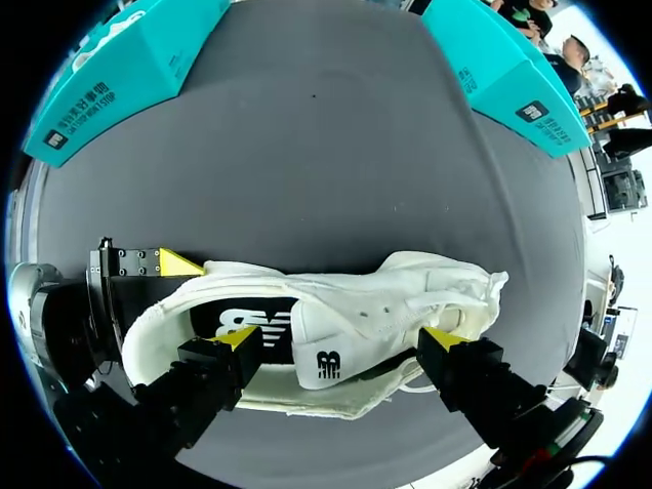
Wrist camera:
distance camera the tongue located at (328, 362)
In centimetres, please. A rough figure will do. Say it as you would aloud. eleven centimetres
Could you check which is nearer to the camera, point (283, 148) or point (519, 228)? point (283, 148)
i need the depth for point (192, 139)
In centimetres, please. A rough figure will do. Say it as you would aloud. seventeen centimetres
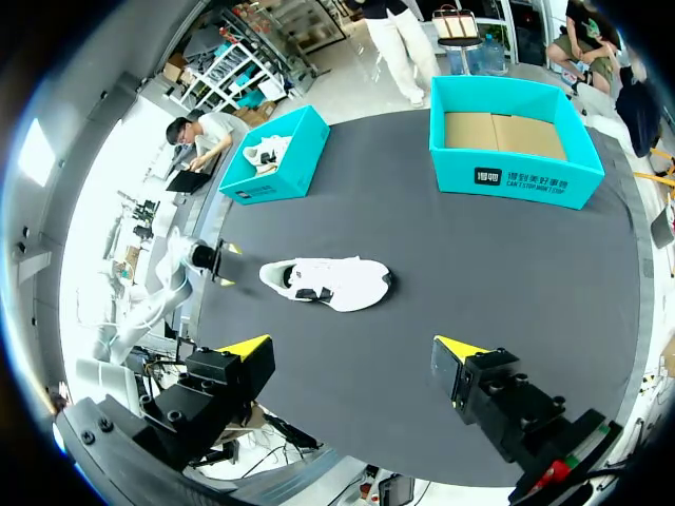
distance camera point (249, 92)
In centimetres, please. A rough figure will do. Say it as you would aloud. two hundred eighty-four centimetres
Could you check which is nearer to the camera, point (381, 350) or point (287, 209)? point (381, 350)
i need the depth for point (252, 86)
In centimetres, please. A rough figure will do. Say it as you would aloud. two hundred ninety-one centimetres
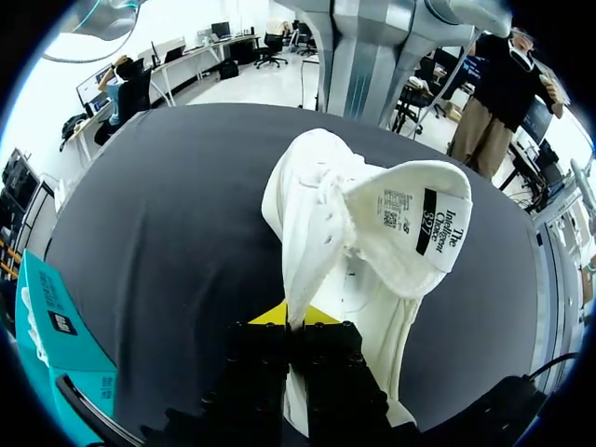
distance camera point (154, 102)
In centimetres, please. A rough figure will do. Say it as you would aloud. two hundred seven centimetres
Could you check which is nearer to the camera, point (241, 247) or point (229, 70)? point (241, 247)
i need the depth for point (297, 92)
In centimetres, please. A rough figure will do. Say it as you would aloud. two hundred eleven centimetres
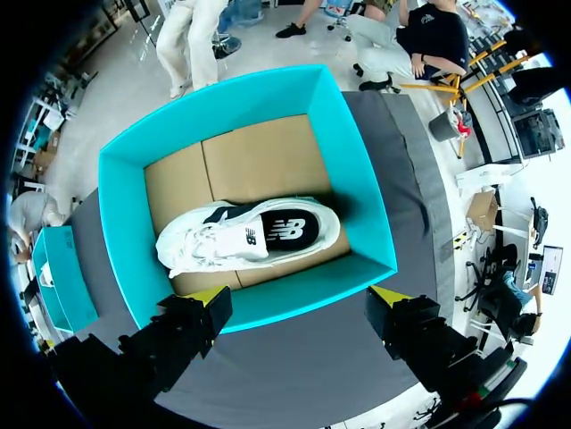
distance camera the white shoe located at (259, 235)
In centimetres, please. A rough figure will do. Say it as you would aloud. twenty-two centimetres
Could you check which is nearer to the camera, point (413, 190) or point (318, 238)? point (318, 238)
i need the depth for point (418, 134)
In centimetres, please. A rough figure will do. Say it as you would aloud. thirty-seven centimetres
